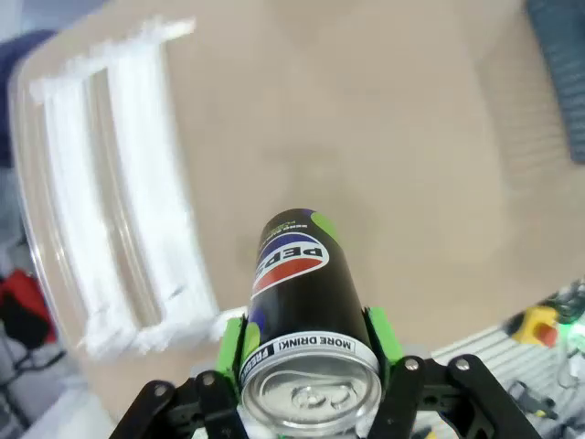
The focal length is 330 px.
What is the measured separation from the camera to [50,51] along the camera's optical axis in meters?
0.343

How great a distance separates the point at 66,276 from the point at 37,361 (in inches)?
57.80

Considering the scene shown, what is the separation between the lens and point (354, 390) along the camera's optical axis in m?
0.107

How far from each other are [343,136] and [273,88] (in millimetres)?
98

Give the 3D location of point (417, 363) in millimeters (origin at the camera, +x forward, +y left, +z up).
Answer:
(101, -42, -47)

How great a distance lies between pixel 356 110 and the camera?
1.192ft

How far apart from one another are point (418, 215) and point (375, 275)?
89 millimetres

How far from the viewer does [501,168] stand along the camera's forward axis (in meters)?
0.370

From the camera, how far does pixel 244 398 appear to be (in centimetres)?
10.8

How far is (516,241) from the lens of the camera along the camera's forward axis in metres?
0.382

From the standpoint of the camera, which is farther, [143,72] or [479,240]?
[479,240]

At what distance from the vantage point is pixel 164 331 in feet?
1.286

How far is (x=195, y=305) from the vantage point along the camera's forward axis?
0.386m

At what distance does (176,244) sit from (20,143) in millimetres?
302

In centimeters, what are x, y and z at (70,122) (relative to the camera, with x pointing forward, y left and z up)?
(35.7, 29.5, 13.6)

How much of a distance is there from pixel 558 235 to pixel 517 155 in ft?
0.468

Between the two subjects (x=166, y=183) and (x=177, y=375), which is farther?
(x=177, y=375)

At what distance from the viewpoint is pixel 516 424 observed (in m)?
0.066

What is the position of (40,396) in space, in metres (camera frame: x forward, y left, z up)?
(1.420, 1.564, -1.060)

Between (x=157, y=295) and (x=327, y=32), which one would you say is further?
(x=157, y=295)

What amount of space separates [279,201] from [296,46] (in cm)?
18.7
